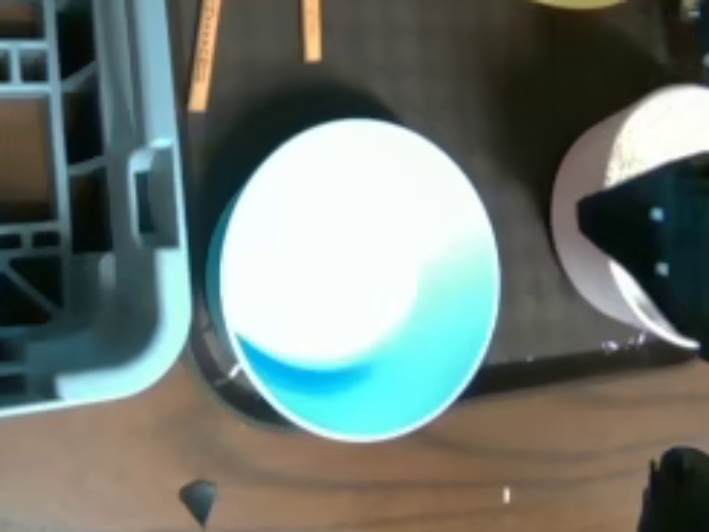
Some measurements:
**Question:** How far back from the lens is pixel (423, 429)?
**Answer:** 0.428 m, roughly.

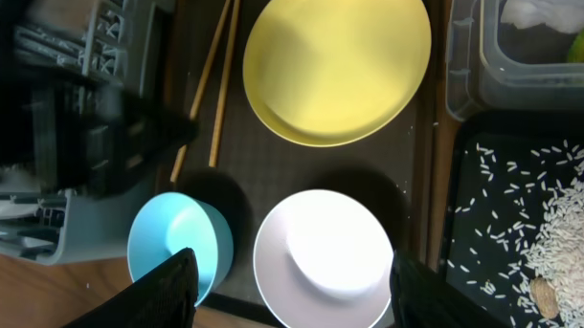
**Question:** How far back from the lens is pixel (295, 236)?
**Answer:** 0.302 m, roughly.

